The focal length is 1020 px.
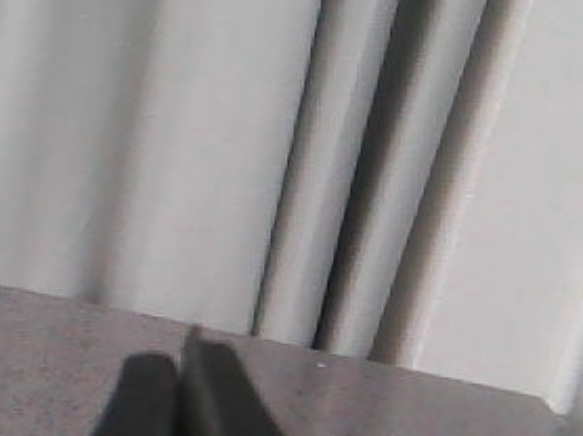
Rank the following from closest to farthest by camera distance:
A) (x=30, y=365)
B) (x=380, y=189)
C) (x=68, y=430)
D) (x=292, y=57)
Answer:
(x=68, y=430), (x=30, y=365), (x=292, y=57), (x=380, y=189)

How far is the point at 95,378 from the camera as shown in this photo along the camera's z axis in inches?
26.73

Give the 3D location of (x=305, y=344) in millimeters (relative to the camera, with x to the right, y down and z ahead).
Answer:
(10, 101, 835)

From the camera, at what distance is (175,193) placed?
78.6 centimetres

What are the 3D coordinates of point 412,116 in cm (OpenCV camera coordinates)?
(9.0, -7.7, 78.3)

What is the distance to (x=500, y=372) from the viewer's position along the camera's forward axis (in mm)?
858

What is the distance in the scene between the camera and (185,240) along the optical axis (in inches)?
31.33

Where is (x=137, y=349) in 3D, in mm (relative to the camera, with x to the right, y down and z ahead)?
(-111, 94, 738)

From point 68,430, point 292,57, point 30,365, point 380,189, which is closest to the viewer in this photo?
point 68,430

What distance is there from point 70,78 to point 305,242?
21.9cm

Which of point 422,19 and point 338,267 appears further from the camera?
point 338,267

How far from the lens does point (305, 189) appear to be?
78.9 cm

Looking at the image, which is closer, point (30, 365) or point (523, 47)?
point (30, 365)

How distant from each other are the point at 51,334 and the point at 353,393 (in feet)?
0.74

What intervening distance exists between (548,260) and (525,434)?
0.439 feet

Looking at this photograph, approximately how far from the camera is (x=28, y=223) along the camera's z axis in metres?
0.77

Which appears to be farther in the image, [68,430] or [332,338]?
[332,338]

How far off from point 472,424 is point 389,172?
19.3 centimetres

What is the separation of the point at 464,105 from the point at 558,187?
3.71 inches

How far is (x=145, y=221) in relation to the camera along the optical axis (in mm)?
797

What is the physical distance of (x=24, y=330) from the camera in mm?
715

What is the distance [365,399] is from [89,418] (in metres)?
0.23

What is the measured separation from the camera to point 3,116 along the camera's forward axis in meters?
0.73
